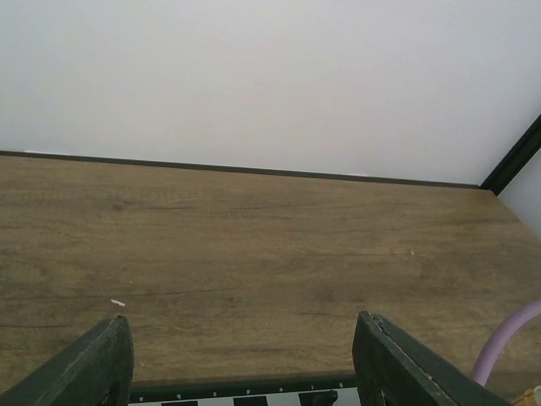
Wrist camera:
wrist camera: gripper needs up or down to point at the black pawn?
Down.
sideways move needed to align with the black pawn, in cm?
Right by 7.3 cm.
